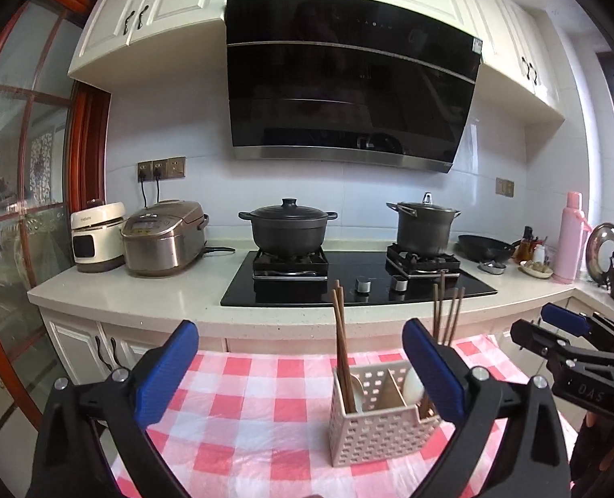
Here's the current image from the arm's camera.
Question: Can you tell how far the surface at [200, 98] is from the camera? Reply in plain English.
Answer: The surface at [200, 98] sits about 86.9 cm away.

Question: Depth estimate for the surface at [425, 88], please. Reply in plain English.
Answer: That's 68.1 cm.

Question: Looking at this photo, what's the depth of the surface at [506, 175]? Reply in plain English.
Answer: I'd say 103.9 cm.

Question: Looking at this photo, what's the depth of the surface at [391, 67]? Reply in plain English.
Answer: Close to 63.5 cm.

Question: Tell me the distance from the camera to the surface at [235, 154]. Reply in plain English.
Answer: It's 86.5 cm away.

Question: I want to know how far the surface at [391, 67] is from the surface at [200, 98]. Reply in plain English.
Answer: About 77.9 cm apart.

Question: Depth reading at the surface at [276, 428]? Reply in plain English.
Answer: It's roughly 32.3 cm from the lens.

